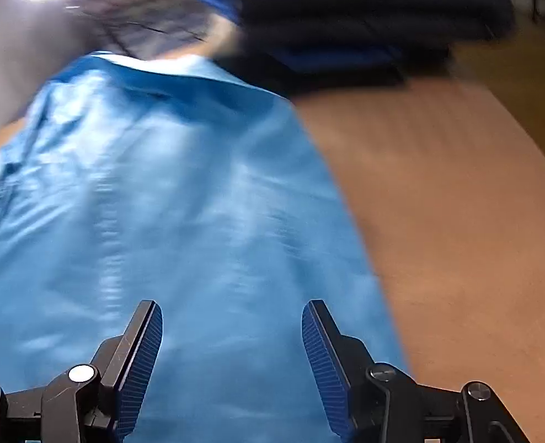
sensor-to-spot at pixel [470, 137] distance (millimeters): 264
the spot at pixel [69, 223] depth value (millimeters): 276
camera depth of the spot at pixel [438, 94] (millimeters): 313
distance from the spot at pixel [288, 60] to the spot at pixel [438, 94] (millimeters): 163
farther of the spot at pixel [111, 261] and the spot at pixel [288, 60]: spot at pixel [288, 60]
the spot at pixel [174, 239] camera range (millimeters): 244
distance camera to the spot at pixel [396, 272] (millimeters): 197
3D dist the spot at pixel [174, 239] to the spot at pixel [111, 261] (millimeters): 53
